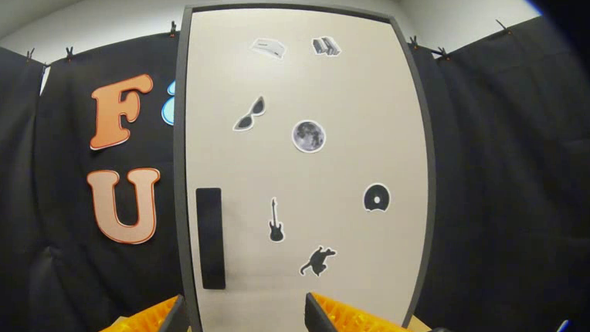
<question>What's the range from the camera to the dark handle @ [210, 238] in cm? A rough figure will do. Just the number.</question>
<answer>28</answer>
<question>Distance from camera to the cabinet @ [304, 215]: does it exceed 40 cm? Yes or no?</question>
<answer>no</answer>
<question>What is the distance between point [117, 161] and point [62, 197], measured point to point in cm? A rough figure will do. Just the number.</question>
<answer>33</answer>
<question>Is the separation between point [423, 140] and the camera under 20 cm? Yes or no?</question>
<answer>no</answer>
